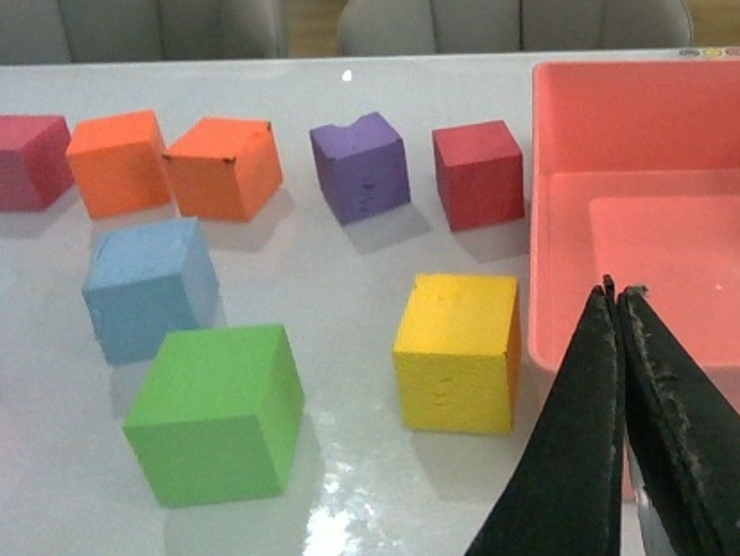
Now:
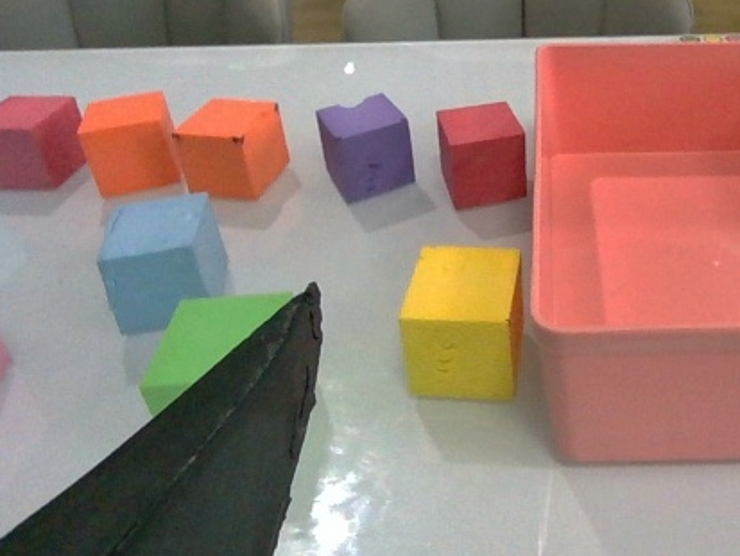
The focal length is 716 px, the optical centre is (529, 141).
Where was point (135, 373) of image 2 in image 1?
[122, 406]
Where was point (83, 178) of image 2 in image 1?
[71, 199]
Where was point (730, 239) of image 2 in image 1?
[732, 261]
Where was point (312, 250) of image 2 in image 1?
[305, 274]
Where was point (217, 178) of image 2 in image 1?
[208, 200]
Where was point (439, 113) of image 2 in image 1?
[435, 132]
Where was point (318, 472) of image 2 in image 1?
[309, 512]
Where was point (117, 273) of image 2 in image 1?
[103, 302]
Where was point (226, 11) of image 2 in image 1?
[221, 24]
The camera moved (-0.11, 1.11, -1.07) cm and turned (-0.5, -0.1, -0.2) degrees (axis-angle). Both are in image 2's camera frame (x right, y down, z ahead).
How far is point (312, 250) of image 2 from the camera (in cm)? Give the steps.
In image 1: (305, 274)
Lens distortion: small
With the camera's turn undone = (305, 274) rotated by (0.5, 0.1, 0.2) degrees = (306, 267)
Parallax in y = 267 - 250 = 17 px
Pixels from centre = 267 - 141 = 126 px
Depth = (focal length × move down - pixels from centre × move ahead) / parallax = (716 × 1.11 - 126 × (-1.07)) / 17 = (794.76 - (-134.82)) / 17 = 929.58 / 17 = 54.7 cm
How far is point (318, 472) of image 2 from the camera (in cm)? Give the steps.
In image 1: (309, 512)
Lens distortion: small
With the camera's turn undone = (309, 512) rotated by (0.5, 0.1, 0.2) degrees = (310, 503)
Parallax in y = 503 - 472 = 31 px
Pixels from centre = 503 - 141 = 362 px
Depth = (focal length × move down - pixels from centre × move ahead) / parallax = (716 × 1.11 - 362 × (-1.07)) / 31 = (794.76 - (-387.34)) / 31 = 1182.1 / 31 = 38.1 cm
